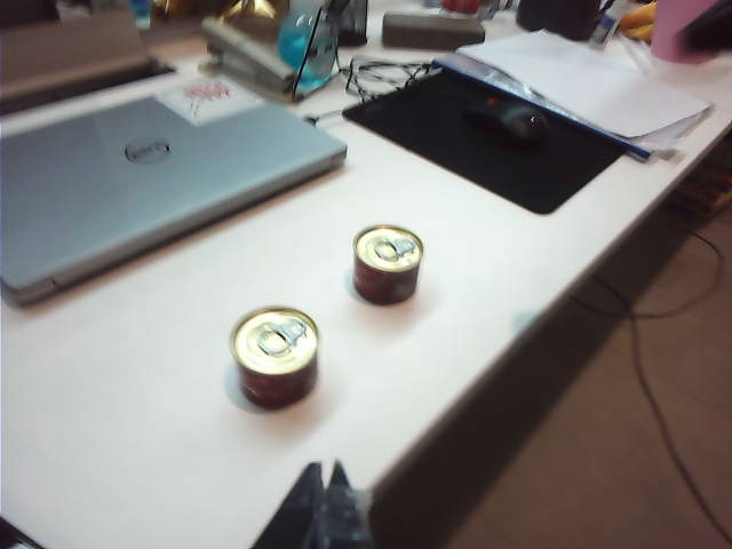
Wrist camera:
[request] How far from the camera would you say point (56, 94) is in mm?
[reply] About 626 mm.
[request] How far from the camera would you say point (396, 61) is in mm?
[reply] About 782 mm.
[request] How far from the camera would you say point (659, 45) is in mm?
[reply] About 926 mm.
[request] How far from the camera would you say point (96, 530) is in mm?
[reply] About 267 mm.
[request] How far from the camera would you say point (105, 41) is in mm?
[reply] About 683 mm.
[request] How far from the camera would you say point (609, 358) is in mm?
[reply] About 1416 mm.
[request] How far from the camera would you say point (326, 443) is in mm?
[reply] 311 mm from the camera.
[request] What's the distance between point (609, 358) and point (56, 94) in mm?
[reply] 1361 mm or so.
